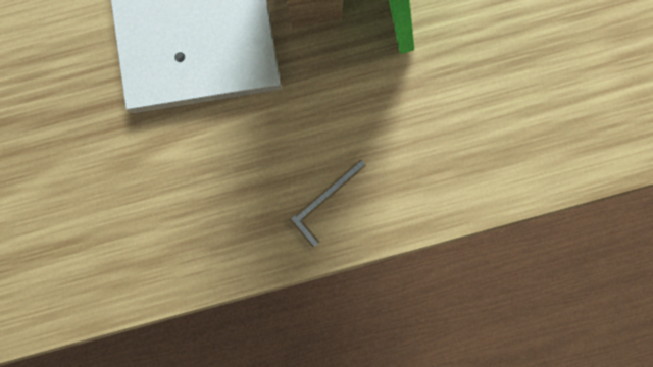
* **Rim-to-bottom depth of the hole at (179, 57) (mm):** 8
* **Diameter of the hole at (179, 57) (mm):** 7
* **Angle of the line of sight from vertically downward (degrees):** 4
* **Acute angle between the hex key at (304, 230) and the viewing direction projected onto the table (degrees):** 49
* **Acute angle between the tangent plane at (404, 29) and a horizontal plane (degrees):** 90
